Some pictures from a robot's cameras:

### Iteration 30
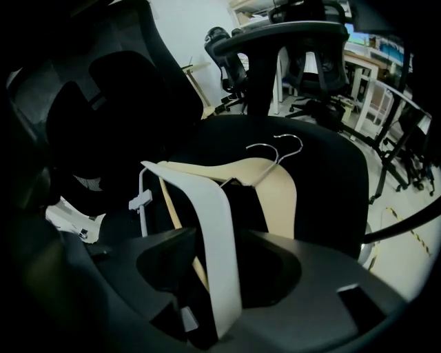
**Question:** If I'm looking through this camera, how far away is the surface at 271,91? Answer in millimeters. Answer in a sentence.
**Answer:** The surface at 271,91 lies at roughly 173 mm from the camera.

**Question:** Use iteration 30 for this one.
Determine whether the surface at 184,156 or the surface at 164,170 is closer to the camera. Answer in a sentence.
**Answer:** Of the surface at 164,170 and the surface at 184,156, the one nearer the lens is the surface at 164,170.


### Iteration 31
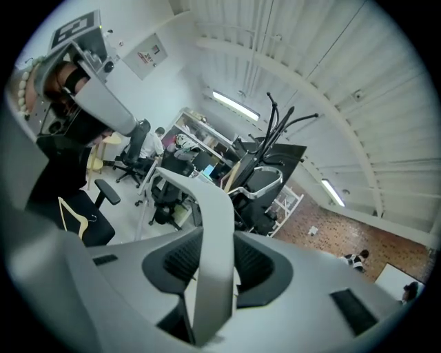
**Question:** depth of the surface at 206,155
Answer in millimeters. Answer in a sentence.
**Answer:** The camera sees the surface at 206,155 at a depth of 2149 mm.

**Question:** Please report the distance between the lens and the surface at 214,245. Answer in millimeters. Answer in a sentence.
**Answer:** The distance from the camera to the surface at 214,245 is 89 mm.

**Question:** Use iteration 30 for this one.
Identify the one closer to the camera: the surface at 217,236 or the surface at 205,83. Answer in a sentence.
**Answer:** Comparing the surface at 217,236 with the surface at 205,83, the nearer to the camera is the surface at 217,236.


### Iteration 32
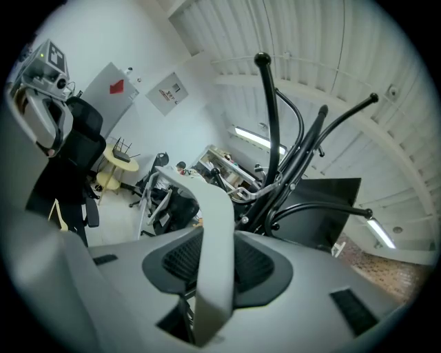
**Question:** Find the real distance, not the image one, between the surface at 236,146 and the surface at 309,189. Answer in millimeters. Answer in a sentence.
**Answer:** The 3D distance between the surface at 236,146 and the surface at 309,189 comes to 3043 mm.

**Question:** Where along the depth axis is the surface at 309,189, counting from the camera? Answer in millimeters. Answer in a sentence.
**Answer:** The distance between the lens and the surface at 309,189 is 430 mm.

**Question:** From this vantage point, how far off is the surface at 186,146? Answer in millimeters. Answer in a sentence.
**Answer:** The surface at 186,146 appears at a camera distance of 2283 mm.

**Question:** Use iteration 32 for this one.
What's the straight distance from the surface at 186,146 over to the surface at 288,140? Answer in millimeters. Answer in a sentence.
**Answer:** Taking depth into account, the surface at 186,146 and the surface at 288,140 are 2249 mm apart.

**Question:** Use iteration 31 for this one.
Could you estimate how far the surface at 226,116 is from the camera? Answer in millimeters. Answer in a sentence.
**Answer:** By my estimate, the surface at 226,116 is 3015 mm from the camera.

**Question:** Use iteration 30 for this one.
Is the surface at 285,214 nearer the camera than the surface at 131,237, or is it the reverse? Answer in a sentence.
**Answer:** The surface at 285,214 and the surface at 131,237 differ in depth, and the closer of them is the surface at 285,214.

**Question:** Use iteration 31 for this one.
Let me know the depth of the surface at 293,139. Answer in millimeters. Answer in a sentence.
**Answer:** From the lens, the surface at 293,139 is about 2243 mm away.

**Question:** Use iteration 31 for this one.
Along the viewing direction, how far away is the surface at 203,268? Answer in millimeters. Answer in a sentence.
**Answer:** By my estimate, the surface at 203,268 is 73 mm from the camera.

